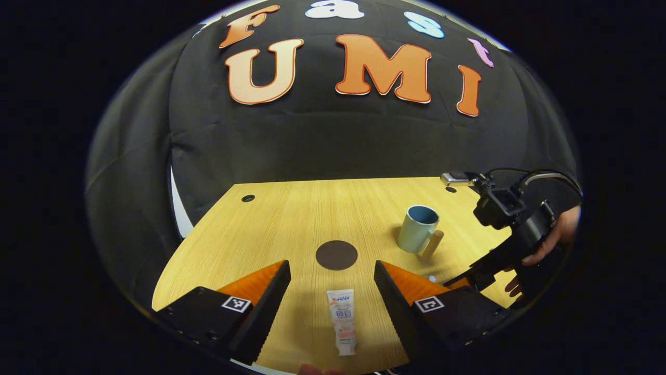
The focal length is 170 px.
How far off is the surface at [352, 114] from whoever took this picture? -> approximately 58.7cm
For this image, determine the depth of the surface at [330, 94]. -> approximately 53.8cm
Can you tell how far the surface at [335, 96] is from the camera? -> approximately 54.3cm
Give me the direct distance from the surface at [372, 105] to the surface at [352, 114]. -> approximately 9.3cm
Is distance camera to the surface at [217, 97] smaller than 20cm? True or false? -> false
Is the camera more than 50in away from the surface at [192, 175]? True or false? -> false
